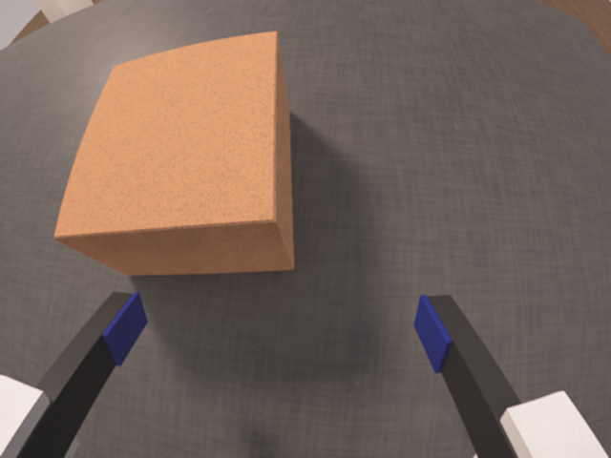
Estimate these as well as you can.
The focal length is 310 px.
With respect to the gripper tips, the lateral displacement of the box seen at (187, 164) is 0.036 m to the left.
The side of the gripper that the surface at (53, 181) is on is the left.
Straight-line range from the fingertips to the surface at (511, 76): 0.282 m.
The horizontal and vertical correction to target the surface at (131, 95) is 0.080 m to the left and 0.086 m up.
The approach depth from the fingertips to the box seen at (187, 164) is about 0.026 m.
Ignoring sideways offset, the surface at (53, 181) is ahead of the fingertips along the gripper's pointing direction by 0.117 m.
